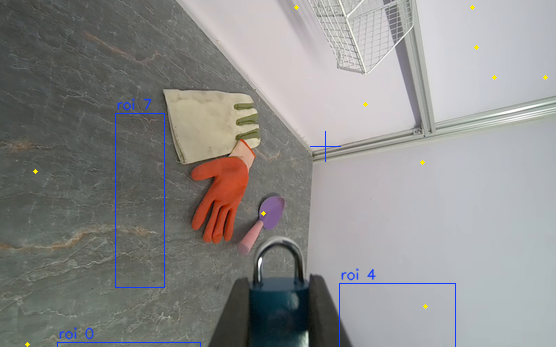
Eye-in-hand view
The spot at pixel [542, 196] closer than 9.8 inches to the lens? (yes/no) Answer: no
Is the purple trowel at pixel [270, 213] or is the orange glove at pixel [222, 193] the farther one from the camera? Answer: I'd go with the purple trowel.
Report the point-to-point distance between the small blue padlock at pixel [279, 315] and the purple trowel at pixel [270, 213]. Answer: Close to 20.6 inches.
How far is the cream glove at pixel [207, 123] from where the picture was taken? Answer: 18.3 inches from the camera.
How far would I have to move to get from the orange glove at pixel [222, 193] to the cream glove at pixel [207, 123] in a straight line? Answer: Estimated: 5.3 inches.
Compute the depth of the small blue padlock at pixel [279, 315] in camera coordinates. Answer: 3.1 inches, roughly.
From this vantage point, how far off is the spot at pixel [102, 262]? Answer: Estimated at 11.8 inches.
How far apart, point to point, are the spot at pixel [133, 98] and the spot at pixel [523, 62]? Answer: My estimate is 31.9 inches.
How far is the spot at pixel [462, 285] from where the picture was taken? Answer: 22.6 inches, roughly.
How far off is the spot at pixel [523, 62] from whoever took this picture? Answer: About 20.5 inches from the camera.
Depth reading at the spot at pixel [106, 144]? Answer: I'd estimate 12.6 inches.
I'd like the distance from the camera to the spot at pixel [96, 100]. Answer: The camera is 12.4 inches from the spot at pixel [96, 100].
